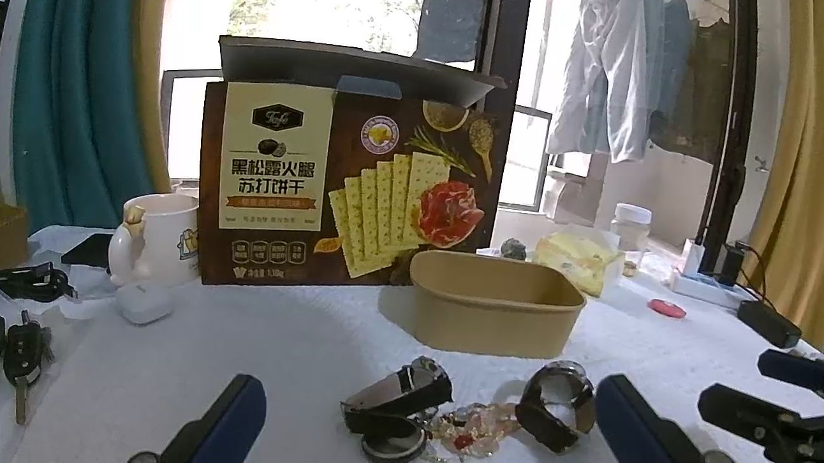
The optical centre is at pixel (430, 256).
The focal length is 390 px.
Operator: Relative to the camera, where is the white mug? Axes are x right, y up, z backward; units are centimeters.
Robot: (-27.7, 1.8, -32.7)
